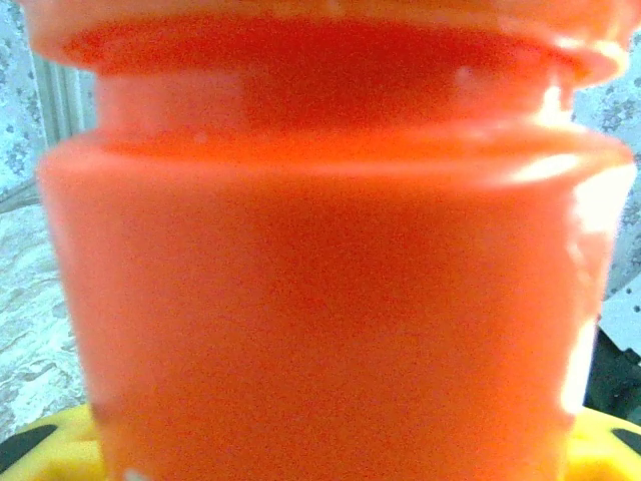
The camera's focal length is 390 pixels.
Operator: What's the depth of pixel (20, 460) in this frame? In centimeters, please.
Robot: Looks like 5.6 centimeters.
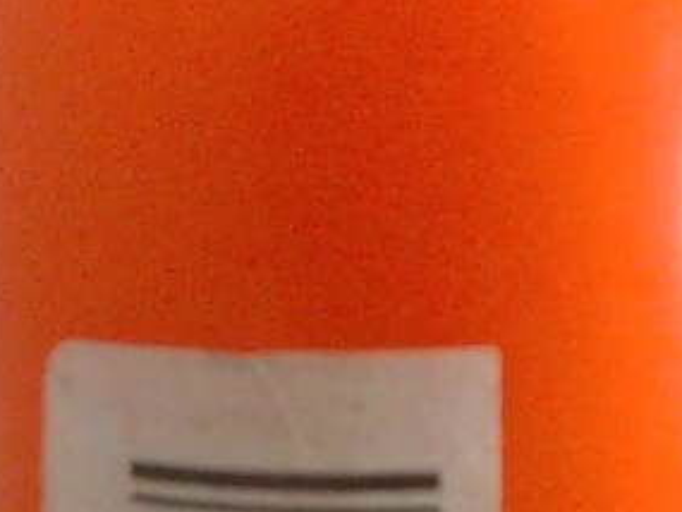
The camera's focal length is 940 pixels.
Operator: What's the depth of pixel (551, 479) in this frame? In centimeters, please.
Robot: Looks like 4.6 centimeters.
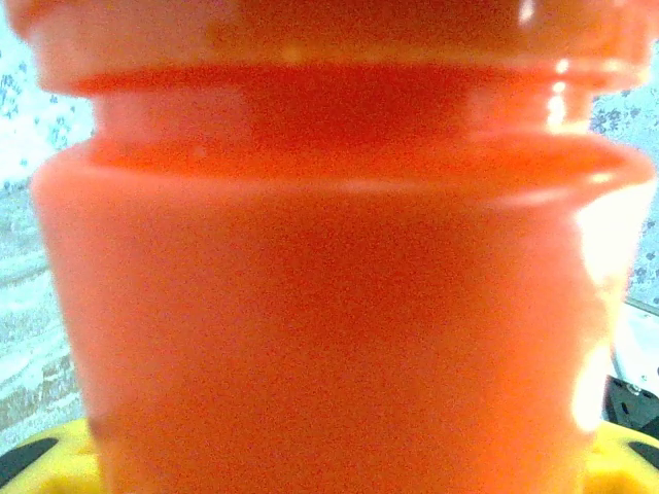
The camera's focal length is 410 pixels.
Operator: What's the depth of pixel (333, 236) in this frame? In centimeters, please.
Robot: Looks like 4.6 centimeters.
